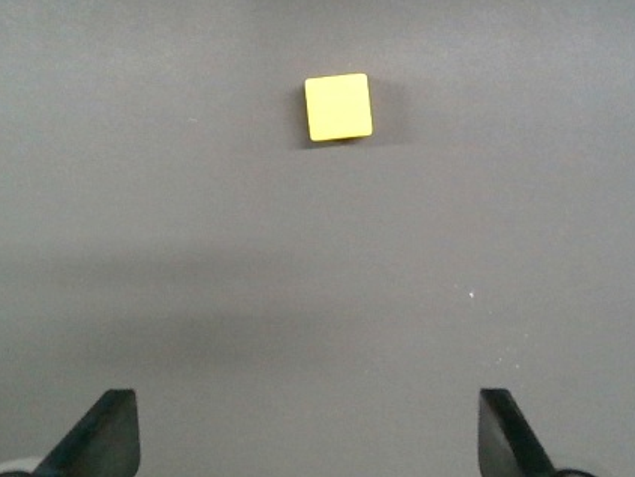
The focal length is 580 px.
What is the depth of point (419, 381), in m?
0.558
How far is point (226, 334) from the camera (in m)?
0.552
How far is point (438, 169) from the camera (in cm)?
52.4
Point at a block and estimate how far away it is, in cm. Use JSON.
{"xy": [339, 107], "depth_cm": 46.0}
